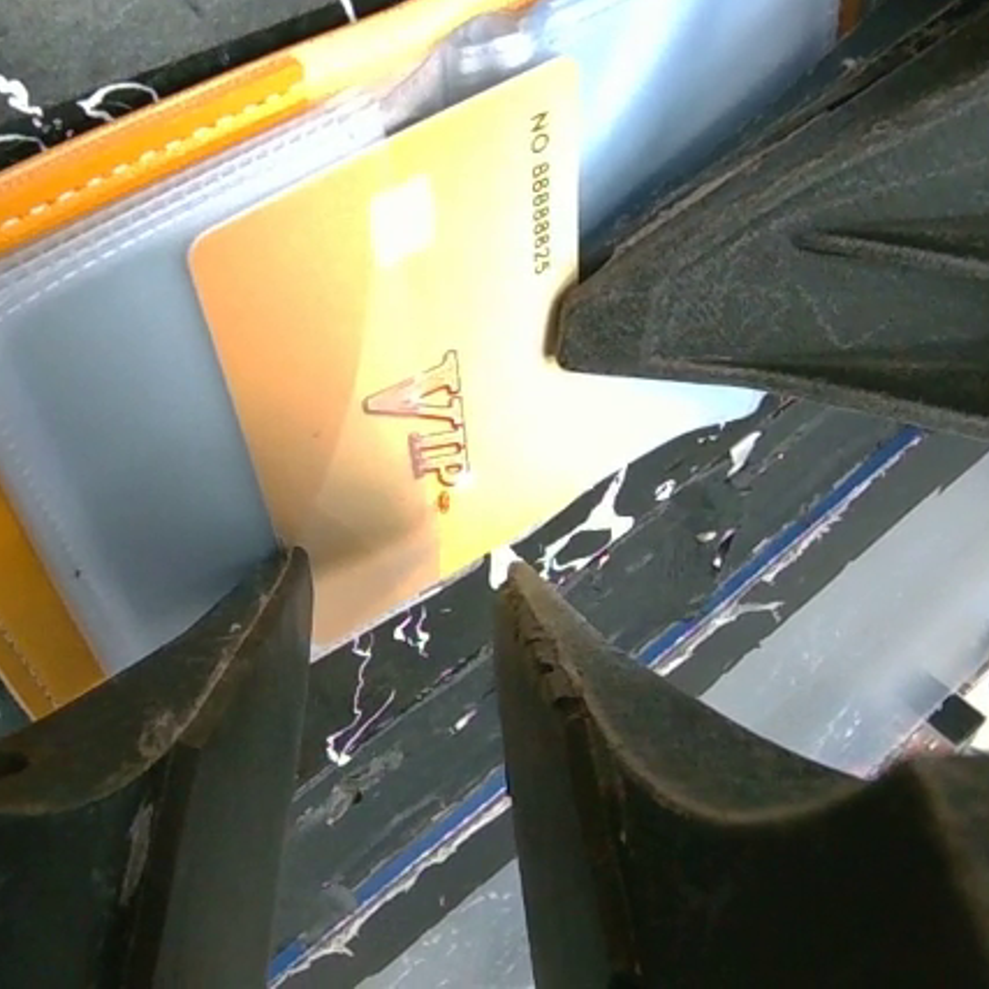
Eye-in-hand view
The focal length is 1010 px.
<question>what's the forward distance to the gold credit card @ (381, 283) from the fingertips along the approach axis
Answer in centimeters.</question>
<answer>~1.3 centimeters</answer>
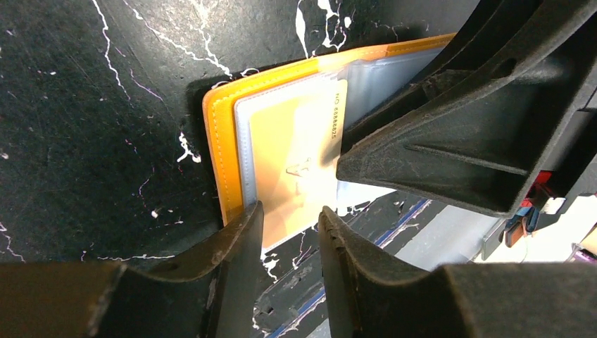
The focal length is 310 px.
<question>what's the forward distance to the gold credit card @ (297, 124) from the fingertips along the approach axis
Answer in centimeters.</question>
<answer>~2.2 centimeters</answer>
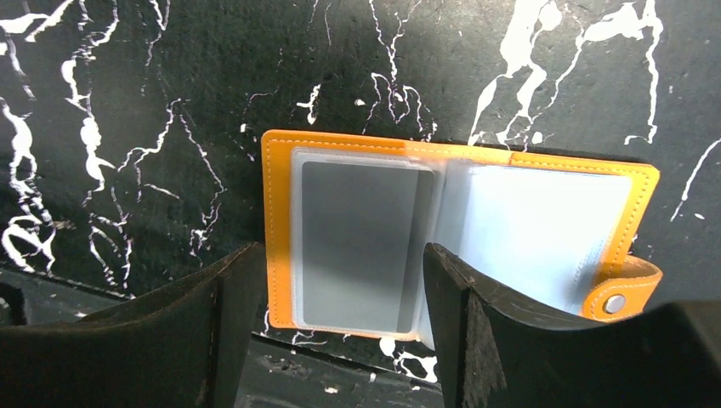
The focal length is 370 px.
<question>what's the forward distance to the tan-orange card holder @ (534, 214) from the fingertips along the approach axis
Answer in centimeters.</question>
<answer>~1.6 centimeters</answer>
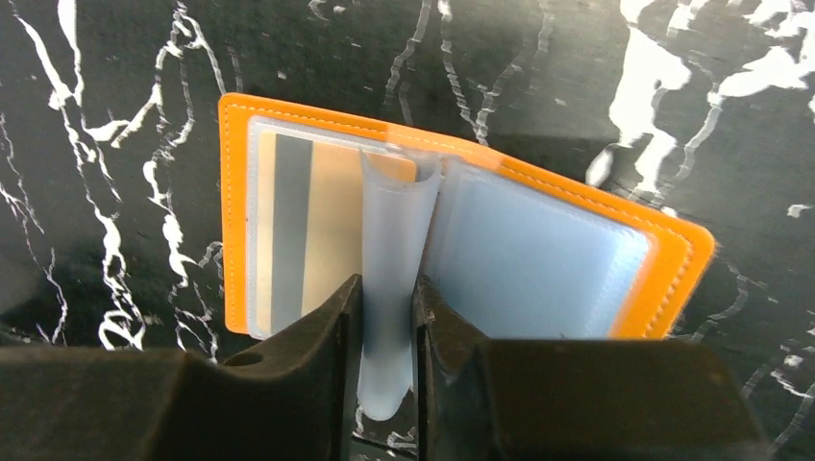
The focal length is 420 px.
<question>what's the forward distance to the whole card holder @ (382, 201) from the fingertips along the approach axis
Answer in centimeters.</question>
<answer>~0.6 centimeters</answer>
